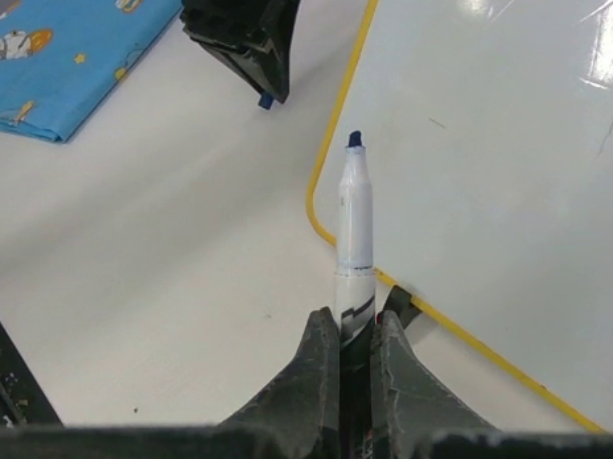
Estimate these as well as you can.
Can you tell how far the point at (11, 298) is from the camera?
approx. 442 mm
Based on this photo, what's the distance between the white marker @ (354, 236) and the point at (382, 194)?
approx. 227 mm
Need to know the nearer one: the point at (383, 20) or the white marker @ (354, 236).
the white marker @ (354, 236)
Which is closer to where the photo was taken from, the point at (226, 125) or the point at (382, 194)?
the point at (382, 194)
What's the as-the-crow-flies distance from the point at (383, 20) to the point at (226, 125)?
approx. 215 mm
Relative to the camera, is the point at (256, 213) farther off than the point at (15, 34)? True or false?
false
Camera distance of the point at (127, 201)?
approx. 479 mm
